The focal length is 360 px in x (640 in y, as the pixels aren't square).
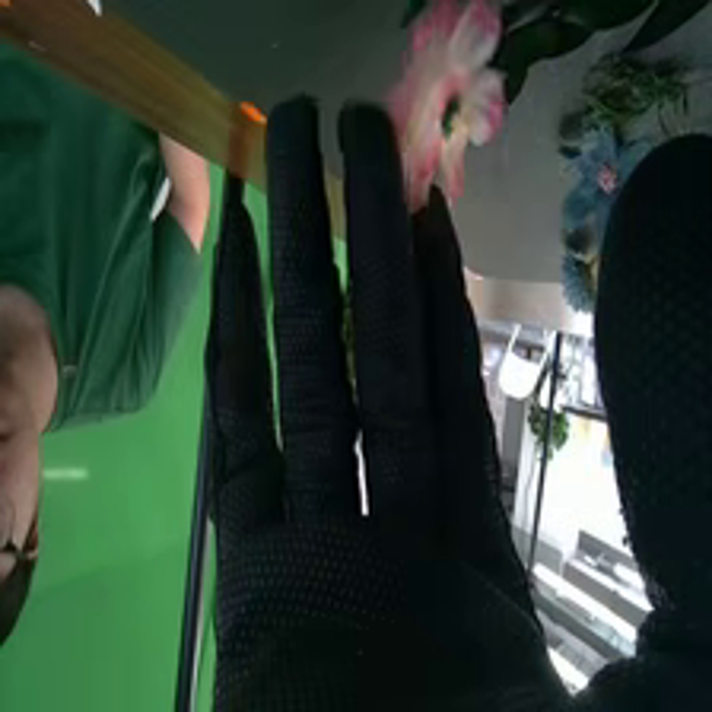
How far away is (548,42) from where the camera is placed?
0.375ft

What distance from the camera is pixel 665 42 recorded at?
0.11 metres

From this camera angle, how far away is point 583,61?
124mm

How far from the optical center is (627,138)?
142mm

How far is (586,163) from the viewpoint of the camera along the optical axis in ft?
0.51

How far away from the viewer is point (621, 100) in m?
0.13

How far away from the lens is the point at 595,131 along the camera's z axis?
14.3 cm

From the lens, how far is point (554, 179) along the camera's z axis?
0.19 metres

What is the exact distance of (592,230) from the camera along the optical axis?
8.76 inches
